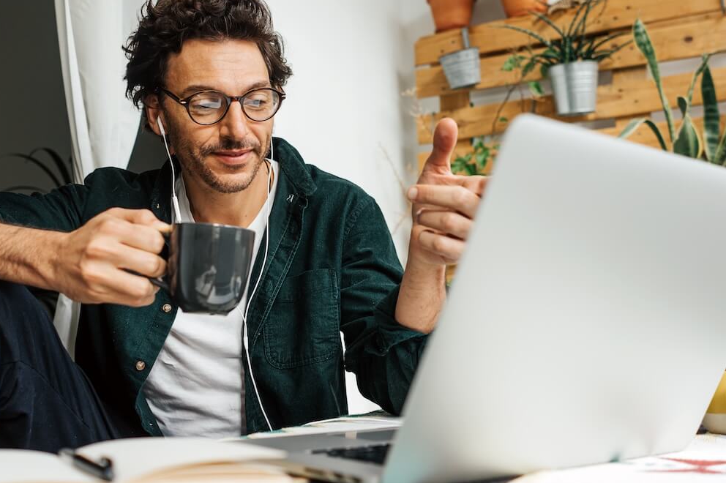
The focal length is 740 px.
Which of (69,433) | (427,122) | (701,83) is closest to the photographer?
(69,433)

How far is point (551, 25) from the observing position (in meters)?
2.53

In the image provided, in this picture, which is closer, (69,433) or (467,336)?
(467,336)

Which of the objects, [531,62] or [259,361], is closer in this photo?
[259,361]

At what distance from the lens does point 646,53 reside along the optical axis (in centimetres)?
236

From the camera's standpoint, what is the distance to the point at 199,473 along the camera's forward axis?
1.62 ft

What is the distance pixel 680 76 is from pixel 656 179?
2217 millimetres

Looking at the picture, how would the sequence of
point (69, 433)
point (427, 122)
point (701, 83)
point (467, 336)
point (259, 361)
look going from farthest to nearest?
point (427, 122) → point (701, 83) → point (259, 361) → point (69, 433) → point (467, 336)

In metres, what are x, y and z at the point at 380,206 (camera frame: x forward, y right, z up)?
(2.87, 0.07, 0.14)

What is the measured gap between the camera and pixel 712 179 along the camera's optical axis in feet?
1.79

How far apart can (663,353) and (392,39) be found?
259cm

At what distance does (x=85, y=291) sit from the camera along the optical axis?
0.83 meters

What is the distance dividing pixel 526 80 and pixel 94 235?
7.33 ft

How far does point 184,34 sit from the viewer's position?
1.43 meters

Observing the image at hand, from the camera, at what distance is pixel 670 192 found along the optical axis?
52 centimetres

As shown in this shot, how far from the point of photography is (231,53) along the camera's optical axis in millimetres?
1402

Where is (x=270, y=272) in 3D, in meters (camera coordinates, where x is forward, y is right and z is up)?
(1.33, -0.17, -0.06)

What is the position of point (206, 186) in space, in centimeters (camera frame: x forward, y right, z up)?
(140, -30, 11)

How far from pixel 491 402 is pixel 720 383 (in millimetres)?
593

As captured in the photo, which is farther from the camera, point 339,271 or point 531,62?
point 531,62

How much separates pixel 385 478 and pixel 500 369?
0.11 m

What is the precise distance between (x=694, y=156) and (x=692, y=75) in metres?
0.37

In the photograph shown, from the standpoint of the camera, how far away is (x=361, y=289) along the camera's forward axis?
129cm
